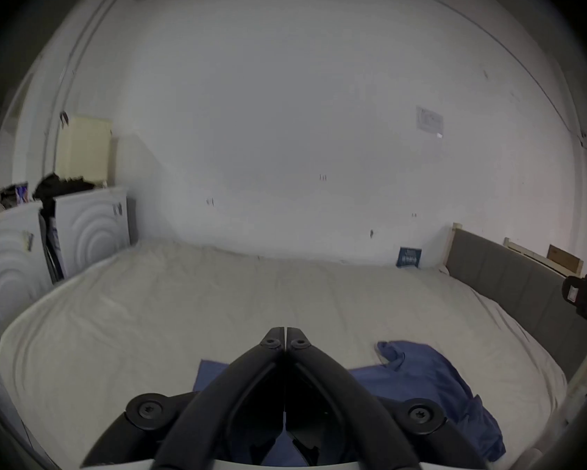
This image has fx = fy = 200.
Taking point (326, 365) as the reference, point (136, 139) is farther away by 954 mm.
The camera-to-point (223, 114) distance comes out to 1001 mm.
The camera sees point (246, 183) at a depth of 1100 mm.
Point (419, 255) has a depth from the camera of 1176 mm.
